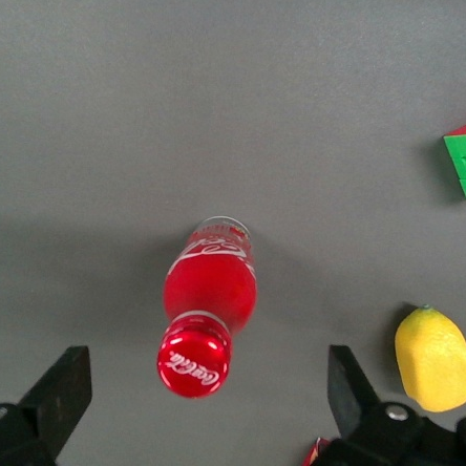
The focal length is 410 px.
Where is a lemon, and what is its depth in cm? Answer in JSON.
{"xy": [435, 358], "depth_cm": 30.6}
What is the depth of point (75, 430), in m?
0.364
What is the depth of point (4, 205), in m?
0.333
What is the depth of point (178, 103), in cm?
32.0
